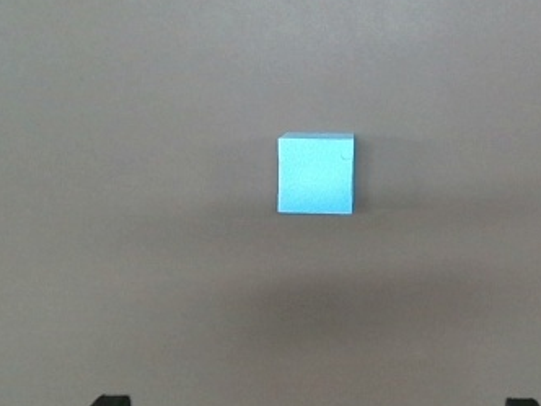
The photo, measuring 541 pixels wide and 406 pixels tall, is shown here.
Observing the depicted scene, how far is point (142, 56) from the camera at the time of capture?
56.5cm

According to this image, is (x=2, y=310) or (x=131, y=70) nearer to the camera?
(x=131, y=70)

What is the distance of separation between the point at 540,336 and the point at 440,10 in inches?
12.46

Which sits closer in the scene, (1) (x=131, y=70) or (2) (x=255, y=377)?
(1) (x=131, y=70)

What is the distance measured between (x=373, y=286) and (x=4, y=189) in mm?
350

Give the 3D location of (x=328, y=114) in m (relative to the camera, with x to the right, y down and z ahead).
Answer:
(0.052, -0.078, 0.554)

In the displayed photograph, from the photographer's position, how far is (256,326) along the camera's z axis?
0.61 meters

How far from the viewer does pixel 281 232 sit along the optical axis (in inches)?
23.06

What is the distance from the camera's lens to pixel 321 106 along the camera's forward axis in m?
0.55

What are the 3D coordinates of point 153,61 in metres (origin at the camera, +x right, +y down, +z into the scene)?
(-0.100, -0.124, 0.565)

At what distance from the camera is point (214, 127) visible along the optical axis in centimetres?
57.1

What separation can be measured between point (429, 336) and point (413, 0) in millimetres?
309

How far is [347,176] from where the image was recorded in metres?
0.53

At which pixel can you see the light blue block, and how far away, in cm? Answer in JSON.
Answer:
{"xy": [316, 176], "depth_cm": 53.8}

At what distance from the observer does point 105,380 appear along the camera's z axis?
2.118 feet

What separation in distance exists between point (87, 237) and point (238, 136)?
17.2 cm

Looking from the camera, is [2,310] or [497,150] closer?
[497,150]

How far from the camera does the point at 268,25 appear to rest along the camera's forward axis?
0.54 meters
